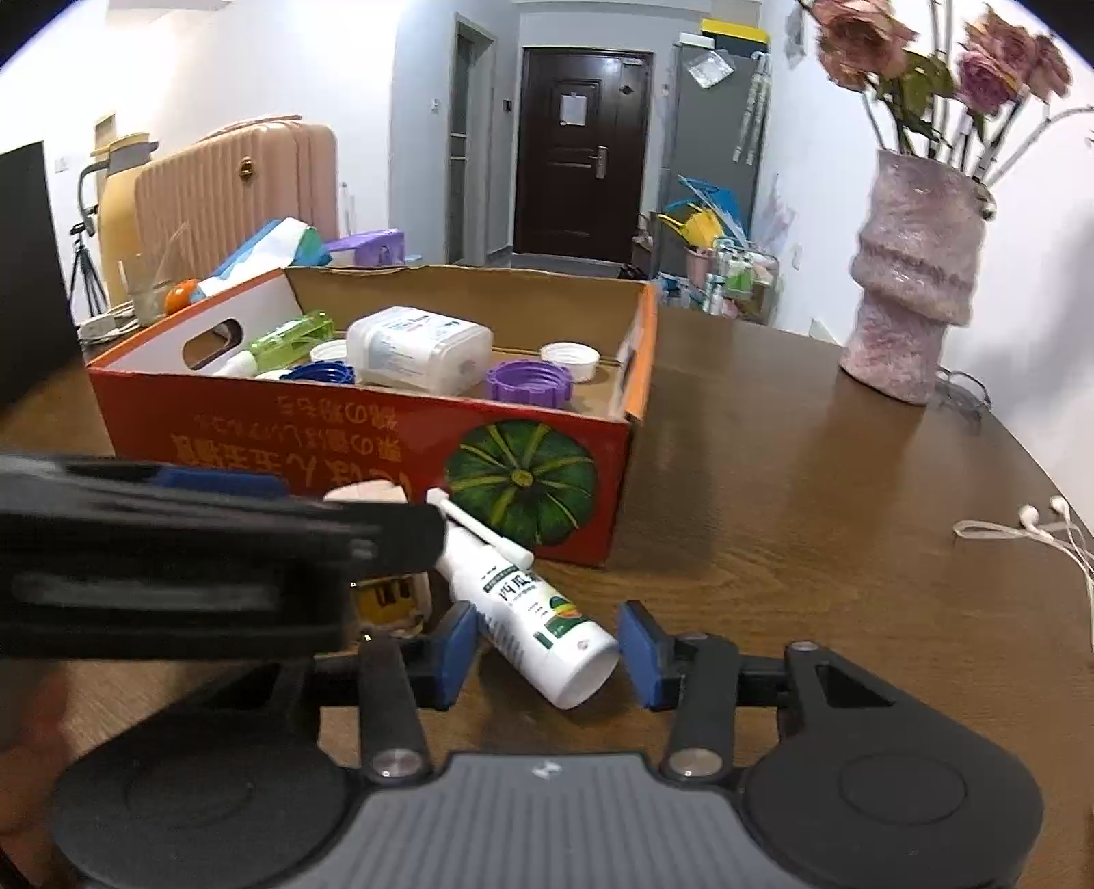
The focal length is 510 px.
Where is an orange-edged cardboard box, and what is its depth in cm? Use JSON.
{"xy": [537, 473], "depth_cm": 18.7}
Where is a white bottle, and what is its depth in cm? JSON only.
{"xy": [564, 652], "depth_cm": 12.5}
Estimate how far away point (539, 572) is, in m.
0.21
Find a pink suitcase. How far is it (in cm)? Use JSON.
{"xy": [260, 171], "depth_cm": 42.8}
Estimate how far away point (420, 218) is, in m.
2.81
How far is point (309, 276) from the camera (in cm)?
38.5
